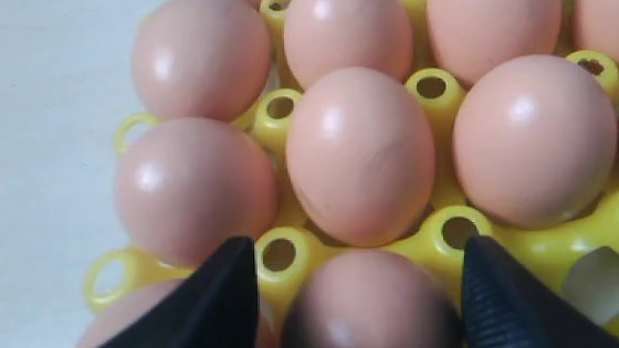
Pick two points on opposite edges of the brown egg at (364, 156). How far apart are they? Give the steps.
Real span ~ 4.0 cm
Edge pixels: (286, 156), (433, 156)
Span in pixels = 433 - 286 = 147 px
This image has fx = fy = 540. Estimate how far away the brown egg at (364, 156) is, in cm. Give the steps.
Depth = focal length * real span / span in pixels = 540 * 4.0 / 147 = 14.7 cm
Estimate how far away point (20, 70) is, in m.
0.260
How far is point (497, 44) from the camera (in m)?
0.162
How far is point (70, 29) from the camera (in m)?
0.273
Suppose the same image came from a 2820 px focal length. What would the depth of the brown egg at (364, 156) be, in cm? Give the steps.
Depth = focal length * real span / span in pixels = 2820 * 4.0 / 147 = 76.7 cm
